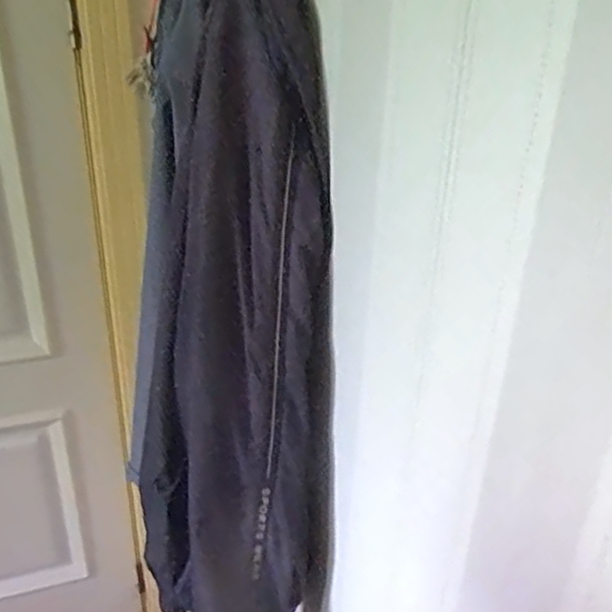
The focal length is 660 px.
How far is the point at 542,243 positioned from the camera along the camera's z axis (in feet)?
1.226

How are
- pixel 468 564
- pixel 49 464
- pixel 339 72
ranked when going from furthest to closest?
1. pixel 49 464
2. pixel 339 72
3. pixel 468 564

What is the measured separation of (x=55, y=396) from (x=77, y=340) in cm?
13.0

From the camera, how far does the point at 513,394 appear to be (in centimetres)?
40.8

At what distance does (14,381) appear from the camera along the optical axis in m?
1.313

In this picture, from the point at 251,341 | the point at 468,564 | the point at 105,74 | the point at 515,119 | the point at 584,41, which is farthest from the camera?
the point at 105,74

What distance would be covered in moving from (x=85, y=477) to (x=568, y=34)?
141.8 centimetres

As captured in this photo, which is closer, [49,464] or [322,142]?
[322,142]

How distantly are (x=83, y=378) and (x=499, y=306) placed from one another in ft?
3.686

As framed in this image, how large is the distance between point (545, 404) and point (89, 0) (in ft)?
3.133

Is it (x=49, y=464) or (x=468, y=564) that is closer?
(x=468, y=564)

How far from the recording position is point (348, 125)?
566mm

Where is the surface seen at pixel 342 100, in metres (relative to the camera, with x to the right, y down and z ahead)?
(0.030, -0.171, 0.568)

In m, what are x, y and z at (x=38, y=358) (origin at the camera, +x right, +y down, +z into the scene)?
(-0.530, 0.105, 1.295)

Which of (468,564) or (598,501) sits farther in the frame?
(468,564)

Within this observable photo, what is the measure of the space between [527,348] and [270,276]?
285mm

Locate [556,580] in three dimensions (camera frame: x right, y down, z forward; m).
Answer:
(0.149, 0.164, 0.394)

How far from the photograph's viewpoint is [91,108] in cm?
108.4

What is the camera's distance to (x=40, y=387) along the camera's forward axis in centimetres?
134.4

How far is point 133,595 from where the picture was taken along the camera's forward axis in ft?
5.343

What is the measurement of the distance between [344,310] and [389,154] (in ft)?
0.519

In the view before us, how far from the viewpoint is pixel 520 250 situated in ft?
1.270

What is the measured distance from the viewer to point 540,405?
0.388m
